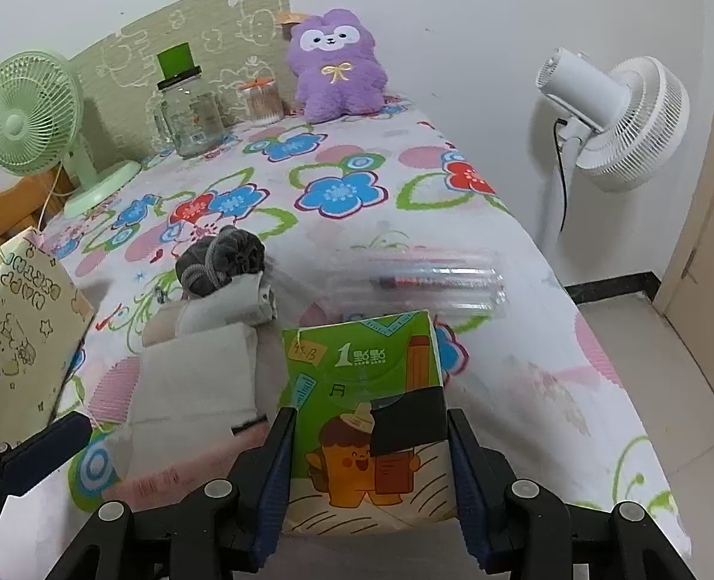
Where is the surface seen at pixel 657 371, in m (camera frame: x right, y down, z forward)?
(0.920, 0.225, 0.837)

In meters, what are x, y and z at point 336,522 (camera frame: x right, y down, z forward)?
(-0.006, 0.065, 0.089)

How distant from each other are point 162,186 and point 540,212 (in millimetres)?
814

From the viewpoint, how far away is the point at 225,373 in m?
0.17

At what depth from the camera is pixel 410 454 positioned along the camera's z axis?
96mm

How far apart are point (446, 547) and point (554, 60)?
0.67 meters

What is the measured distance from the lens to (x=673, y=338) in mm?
900

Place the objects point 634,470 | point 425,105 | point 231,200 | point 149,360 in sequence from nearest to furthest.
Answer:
point 634,470
point 149,360
point 231,200
point 425,105

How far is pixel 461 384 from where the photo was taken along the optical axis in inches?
6.41

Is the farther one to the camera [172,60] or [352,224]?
[172,60]

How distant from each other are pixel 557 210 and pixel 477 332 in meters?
0.61

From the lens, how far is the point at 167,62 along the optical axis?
1.402 ft

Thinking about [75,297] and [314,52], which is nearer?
[75,297]

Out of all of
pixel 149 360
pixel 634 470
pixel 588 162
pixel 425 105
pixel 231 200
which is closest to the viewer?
pixel 634 470

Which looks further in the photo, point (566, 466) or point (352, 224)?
point (352, 224)

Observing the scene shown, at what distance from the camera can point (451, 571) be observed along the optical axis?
0.10 meters

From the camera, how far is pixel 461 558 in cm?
10.6

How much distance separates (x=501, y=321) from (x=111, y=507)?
0.613 feet

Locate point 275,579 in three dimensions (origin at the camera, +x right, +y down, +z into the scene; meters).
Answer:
(-0.033, 0.111, 0.109)

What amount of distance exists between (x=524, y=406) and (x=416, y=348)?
0.07 meters

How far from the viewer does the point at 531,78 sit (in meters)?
0.60

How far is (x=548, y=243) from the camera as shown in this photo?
2.457 ft
